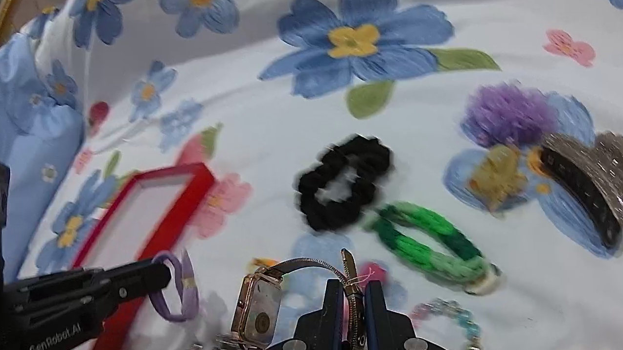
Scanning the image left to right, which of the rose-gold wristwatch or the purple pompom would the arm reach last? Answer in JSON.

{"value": "the purple pompom"}

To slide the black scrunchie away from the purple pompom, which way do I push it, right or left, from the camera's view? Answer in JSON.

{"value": "left"}

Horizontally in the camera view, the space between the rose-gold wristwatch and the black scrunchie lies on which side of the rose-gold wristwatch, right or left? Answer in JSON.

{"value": "right"}

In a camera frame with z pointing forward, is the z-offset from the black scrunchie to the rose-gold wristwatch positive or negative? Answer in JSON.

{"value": "negative"}

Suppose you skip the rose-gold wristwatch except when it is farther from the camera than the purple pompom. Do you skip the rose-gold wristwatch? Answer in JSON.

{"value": "yes"}

